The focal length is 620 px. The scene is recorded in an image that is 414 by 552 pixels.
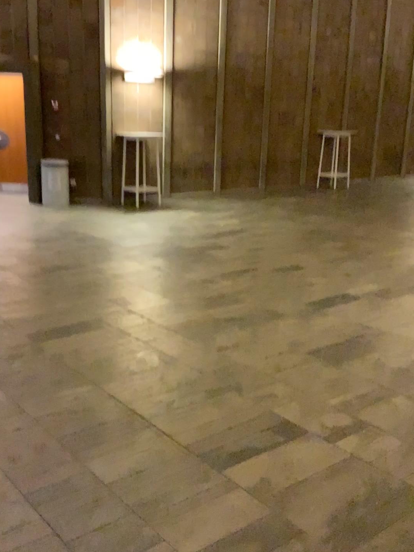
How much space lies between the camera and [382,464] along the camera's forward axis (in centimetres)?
286

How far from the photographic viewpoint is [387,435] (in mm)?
3122

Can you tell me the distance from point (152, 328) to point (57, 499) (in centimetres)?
209

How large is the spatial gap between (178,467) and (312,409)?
36.5 inches

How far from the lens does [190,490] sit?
2610mm

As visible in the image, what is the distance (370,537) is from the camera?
2369 millimetres

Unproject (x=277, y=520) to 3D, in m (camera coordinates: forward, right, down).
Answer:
(2.44, 0.27, 0.95)

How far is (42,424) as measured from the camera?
3.10 meters

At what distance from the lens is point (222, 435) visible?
3.08m

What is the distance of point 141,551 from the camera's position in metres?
2.23

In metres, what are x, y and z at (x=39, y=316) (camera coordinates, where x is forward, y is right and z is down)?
(4.67, -1.28, 0.31)

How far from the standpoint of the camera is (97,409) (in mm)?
3284

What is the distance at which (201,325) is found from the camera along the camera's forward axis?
181 inches

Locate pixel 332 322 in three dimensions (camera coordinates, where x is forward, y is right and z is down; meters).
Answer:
(4.73, 0.95, 0.35)
